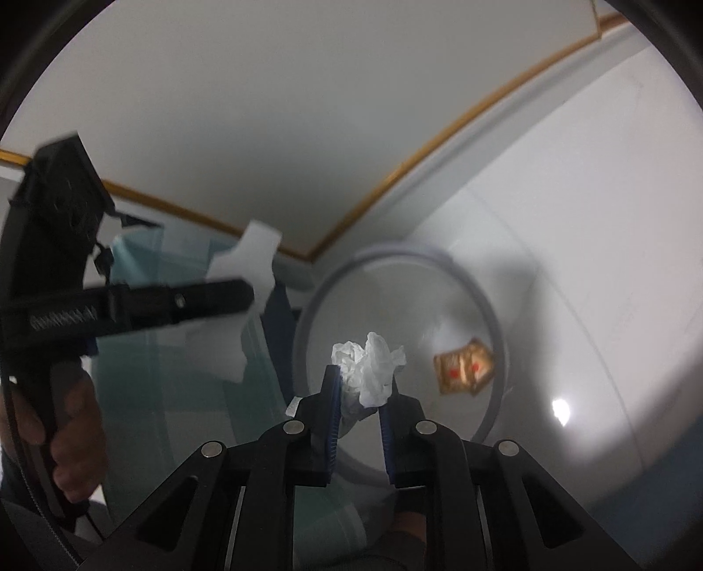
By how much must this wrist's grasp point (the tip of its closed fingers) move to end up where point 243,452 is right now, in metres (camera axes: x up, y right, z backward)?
(-0.010, -0.036, 0.060)

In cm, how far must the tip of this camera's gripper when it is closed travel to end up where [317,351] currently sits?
15.9

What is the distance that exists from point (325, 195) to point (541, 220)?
0.314 m

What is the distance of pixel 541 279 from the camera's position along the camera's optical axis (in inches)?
12.23

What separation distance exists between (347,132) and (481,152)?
23.0 cm

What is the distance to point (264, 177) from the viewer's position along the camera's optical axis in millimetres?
282

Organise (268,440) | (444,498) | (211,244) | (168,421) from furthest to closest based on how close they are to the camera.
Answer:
(211,244) > (168,421) > (268,440) > (444,498)

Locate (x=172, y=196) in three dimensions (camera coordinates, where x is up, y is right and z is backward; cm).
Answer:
(12.4, -21.4, -24.2)

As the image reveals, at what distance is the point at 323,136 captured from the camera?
26.6 cm

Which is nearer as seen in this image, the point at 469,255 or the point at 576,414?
the point at 576,414

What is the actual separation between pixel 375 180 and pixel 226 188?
0.200 meters

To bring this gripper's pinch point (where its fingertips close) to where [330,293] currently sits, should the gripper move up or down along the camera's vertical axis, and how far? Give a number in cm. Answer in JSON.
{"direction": "up", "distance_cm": 4.7}

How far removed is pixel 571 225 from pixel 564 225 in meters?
0.011

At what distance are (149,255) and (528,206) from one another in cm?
55.0

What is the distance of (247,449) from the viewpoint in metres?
0.071

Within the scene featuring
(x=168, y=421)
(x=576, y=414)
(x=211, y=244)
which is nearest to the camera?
(x=168, y=421)

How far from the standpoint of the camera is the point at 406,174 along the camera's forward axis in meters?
0.348

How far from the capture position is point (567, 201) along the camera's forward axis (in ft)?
0.953

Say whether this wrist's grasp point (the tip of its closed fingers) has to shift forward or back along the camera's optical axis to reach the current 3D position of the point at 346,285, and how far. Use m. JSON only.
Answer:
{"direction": "forward", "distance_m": 0.122}

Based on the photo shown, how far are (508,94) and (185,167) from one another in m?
0.442

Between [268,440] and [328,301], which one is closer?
[268,440]

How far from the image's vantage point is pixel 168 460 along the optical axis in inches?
7.01

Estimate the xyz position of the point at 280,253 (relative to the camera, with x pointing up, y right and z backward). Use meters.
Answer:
(0.077, -0.119, -0.400)

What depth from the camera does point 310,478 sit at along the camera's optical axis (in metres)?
0.066

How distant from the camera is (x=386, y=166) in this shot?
33.4cm

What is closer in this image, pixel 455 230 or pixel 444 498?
pixel 444 498

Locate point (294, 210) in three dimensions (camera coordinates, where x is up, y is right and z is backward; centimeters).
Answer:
(12.5, -8.5, -34.1)
